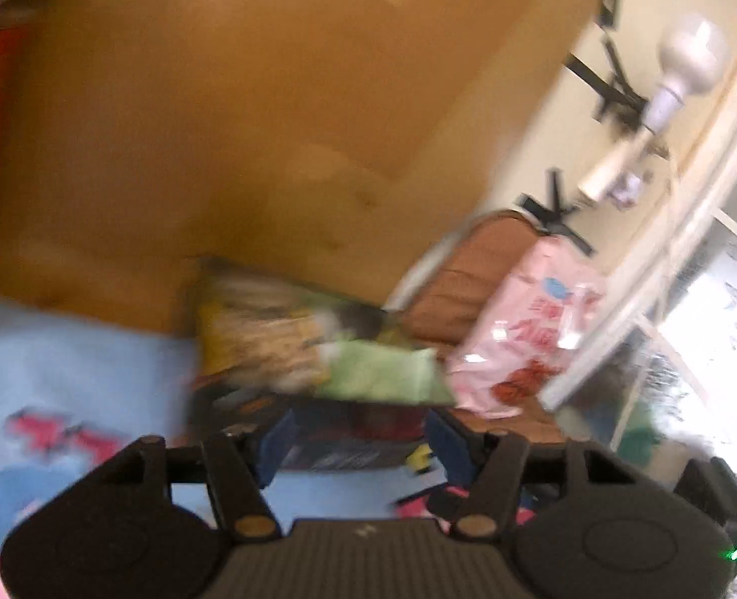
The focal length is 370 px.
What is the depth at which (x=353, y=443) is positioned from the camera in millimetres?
239

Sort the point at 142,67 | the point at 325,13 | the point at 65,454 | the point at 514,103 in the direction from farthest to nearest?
the point at 514,103
the point at 325,13
the point at 142,67
the point at 65,454

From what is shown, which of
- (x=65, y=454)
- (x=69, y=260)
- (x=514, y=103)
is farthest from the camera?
(x=514, y=103)

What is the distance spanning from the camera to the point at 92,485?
5.8cm

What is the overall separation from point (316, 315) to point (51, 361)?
0.671 feet

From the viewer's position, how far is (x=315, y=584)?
0.042 m

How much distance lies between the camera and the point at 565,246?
1.200 ft

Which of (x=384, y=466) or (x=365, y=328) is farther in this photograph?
(x=365, y=328)

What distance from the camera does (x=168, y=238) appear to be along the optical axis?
0.266 m

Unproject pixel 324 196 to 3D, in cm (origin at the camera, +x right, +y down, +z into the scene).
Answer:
(-3.6, -8.5, 29.9)

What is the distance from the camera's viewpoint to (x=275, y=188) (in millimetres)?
280

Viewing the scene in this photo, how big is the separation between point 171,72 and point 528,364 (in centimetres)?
44.7

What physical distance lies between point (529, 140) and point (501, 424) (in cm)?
34.9

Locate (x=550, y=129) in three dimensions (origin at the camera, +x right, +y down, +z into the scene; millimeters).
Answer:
(199, -190, 347)

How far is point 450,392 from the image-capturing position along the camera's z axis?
0.279m

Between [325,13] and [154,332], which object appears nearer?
[325,13]

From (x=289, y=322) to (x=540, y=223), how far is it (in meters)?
0.336

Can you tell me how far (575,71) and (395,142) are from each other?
23.8 centimetres

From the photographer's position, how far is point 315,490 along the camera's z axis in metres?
0.230

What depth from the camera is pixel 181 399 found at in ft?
0.569

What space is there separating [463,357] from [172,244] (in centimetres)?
32.8

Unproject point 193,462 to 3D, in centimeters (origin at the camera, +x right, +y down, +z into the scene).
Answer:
(-4.6, 4.2, 8.4)

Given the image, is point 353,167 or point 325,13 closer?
point 325,13
